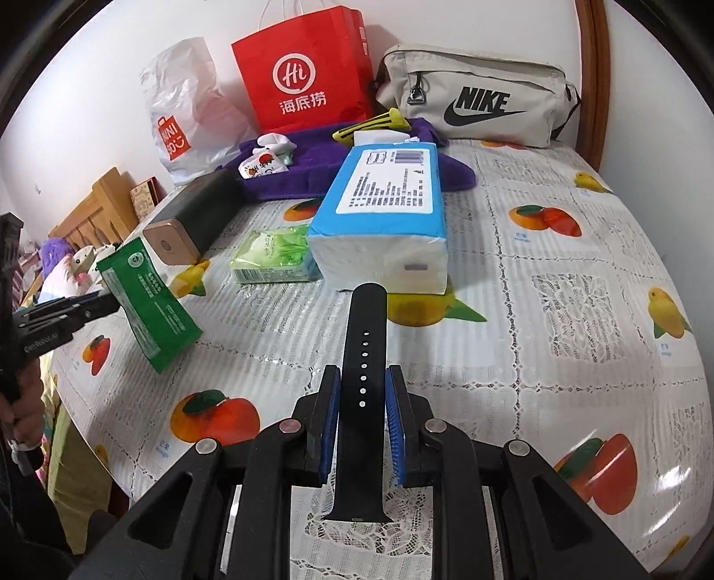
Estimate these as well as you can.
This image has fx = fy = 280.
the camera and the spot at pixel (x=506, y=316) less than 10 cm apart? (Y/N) N
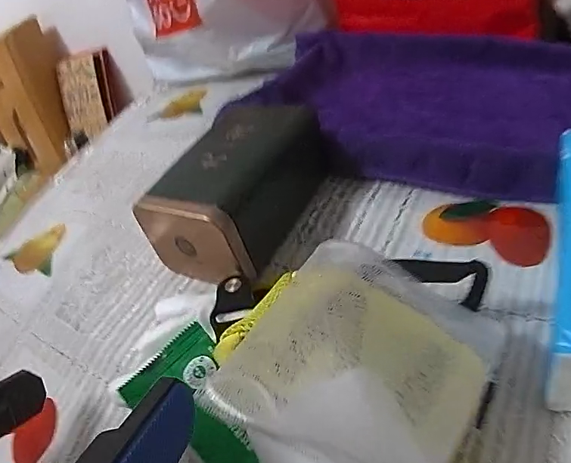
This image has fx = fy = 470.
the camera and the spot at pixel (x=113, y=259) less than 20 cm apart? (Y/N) N
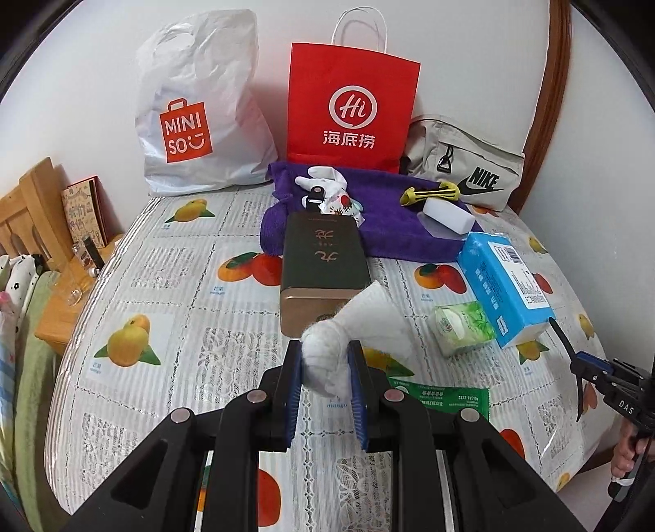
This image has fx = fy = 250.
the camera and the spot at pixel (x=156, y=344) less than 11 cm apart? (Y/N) N
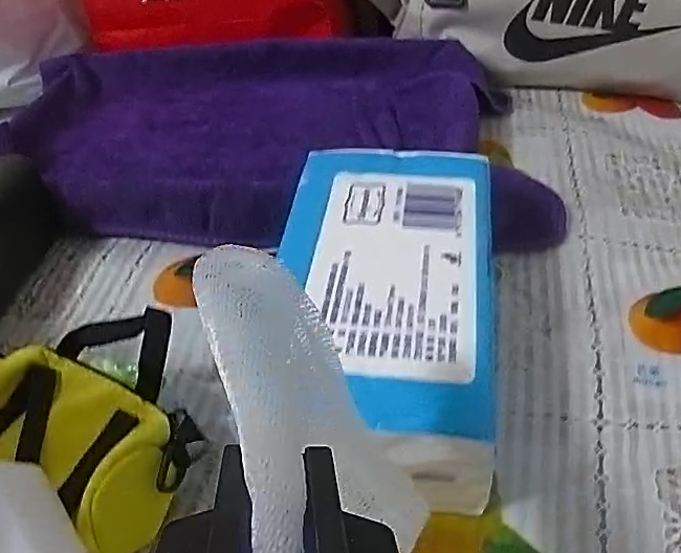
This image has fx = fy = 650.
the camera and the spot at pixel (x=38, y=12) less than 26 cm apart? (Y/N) N
